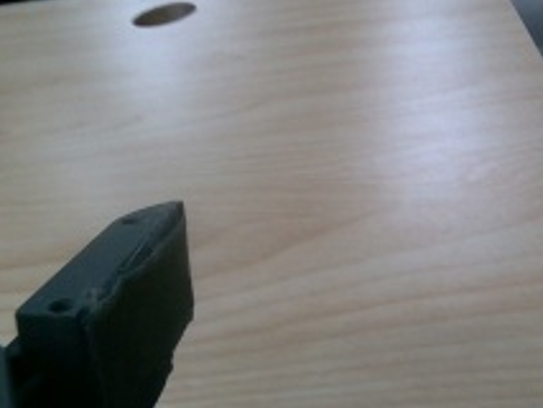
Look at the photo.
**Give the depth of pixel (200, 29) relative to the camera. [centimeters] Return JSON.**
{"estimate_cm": 40.3}

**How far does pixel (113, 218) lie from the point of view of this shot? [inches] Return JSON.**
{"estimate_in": 9.6}

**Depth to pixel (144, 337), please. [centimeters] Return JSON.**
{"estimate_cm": 8.0}

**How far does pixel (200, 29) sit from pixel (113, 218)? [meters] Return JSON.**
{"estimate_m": 0.206}

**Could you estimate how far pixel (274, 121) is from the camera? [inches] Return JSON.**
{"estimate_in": 11.1}

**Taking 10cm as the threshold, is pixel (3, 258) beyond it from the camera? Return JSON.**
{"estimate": true}

